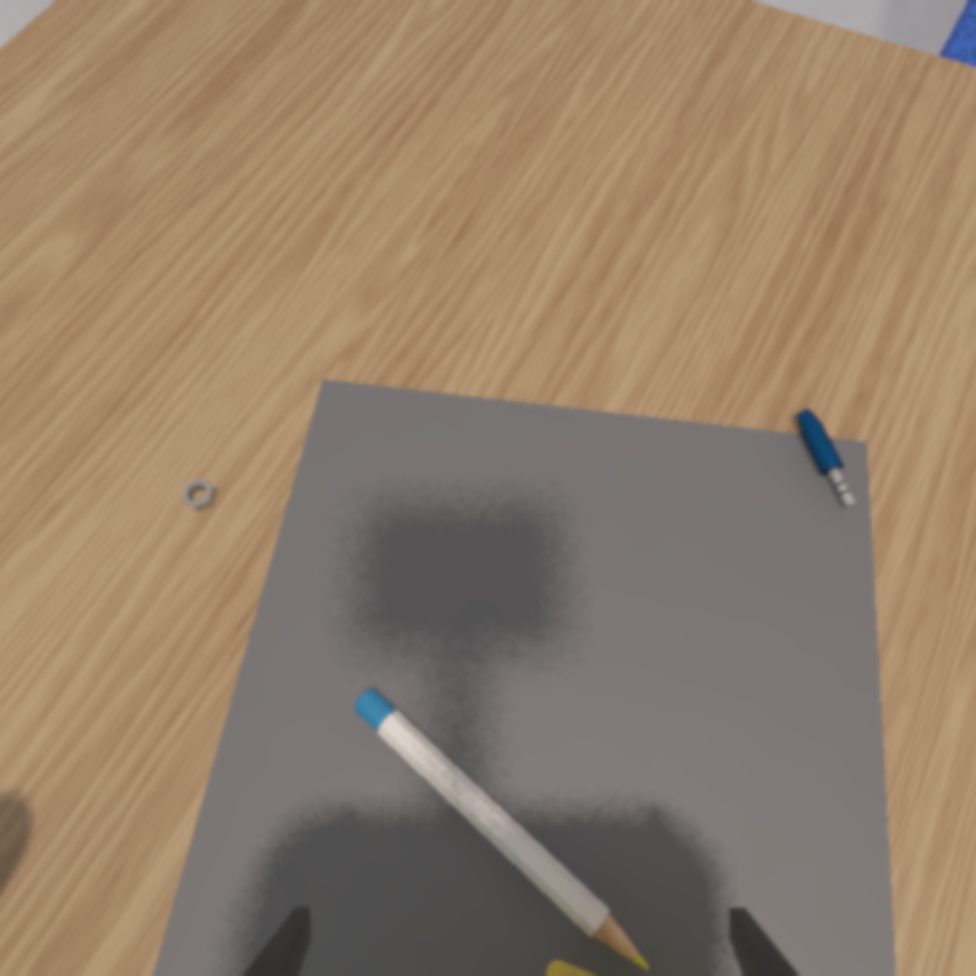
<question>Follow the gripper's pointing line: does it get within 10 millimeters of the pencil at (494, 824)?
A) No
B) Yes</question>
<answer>A</answer>
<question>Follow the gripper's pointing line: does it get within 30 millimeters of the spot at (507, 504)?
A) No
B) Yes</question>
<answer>A</answer>
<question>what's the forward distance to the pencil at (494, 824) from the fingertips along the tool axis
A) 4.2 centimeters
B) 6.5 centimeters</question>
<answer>B</answer>
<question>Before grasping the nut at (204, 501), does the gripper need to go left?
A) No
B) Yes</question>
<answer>B</answer>
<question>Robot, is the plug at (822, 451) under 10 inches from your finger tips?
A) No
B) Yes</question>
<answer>B</answer>
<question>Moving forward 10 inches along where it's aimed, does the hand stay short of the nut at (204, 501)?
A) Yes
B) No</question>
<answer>B</answer>
